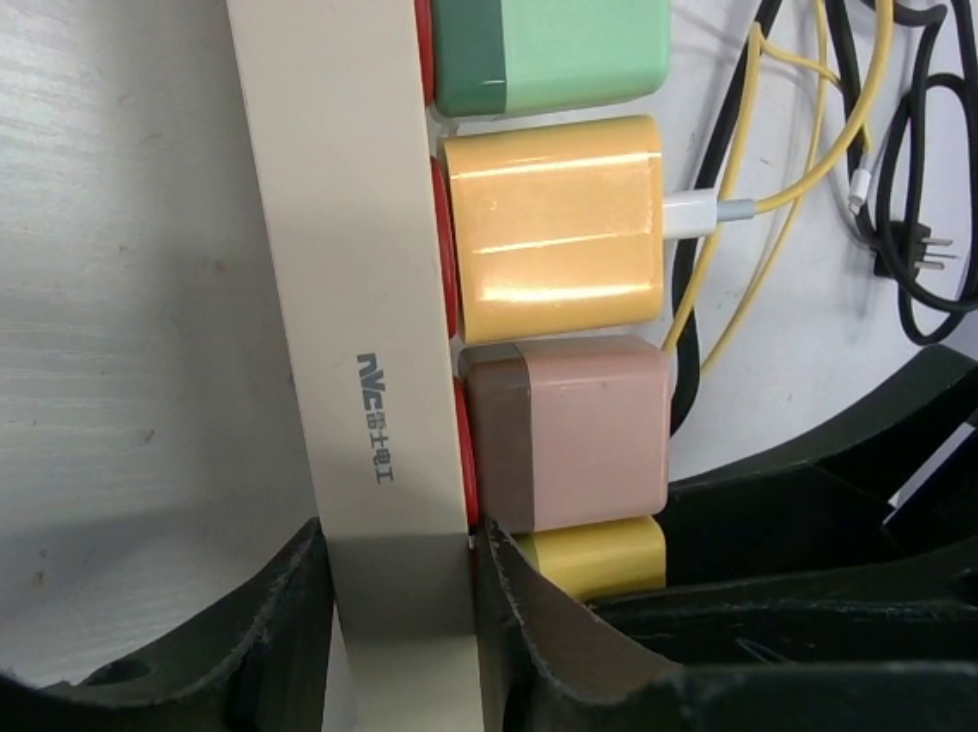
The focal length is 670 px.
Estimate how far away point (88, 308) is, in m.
0.132
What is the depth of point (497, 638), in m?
0.104
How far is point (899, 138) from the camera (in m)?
0.378
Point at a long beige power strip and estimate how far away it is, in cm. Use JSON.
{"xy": [329, 67], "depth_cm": 10.3}
